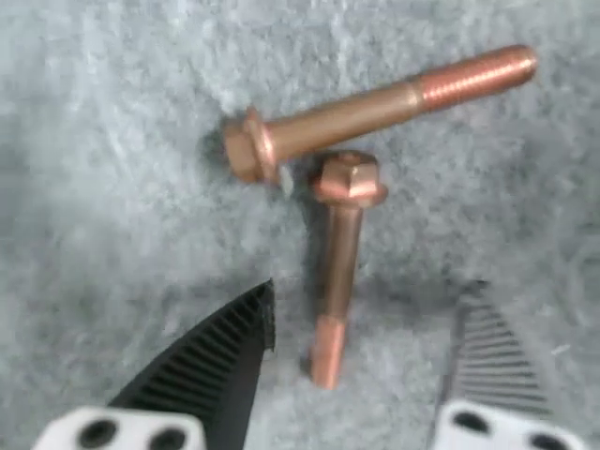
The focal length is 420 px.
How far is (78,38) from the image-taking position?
0.111m

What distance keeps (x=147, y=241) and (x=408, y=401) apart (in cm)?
9.9

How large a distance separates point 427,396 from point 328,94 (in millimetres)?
101

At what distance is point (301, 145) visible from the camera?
0.343ft

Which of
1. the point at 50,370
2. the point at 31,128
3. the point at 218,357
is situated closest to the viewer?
the point at 218,357

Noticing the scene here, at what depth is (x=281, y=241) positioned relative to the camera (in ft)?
0.407

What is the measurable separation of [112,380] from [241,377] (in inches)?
2.92

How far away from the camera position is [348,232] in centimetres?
11.3

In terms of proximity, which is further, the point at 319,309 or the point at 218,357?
the point at 319,309

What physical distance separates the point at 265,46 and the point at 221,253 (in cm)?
5.9

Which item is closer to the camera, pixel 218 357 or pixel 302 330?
pixel 218 357

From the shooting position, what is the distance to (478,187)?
0.375ft

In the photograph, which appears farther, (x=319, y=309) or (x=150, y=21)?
(x=319, y=309)

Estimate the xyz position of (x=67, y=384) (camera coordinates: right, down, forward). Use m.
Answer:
(-0.082, 0.057, 0.149)

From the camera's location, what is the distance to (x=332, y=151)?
0.372ft

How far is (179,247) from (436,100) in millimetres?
82

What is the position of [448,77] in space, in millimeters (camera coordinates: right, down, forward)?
(35, -35, 102)

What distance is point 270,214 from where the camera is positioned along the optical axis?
12.1 centimetres

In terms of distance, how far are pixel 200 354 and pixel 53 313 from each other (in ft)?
0.239

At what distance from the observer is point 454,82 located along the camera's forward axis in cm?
10.1

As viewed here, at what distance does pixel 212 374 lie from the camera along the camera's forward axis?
0.301 feet

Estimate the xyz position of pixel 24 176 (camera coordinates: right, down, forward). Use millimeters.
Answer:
(-81, -14, 125)

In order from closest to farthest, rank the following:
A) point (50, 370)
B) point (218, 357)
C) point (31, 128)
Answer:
1. point (218, 357)
2. point (31, 128)
3. point (50, 370)
